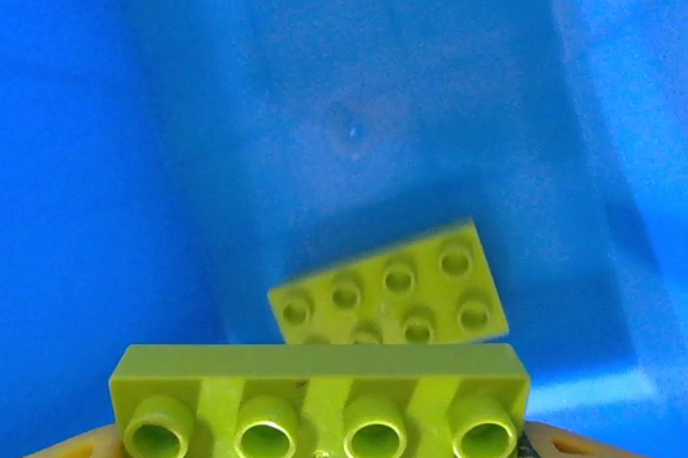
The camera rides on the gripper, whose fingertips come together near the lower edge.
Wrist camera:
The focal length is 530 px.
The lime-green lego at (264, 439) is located 1.6 centimetres from the end effector's fingertips.
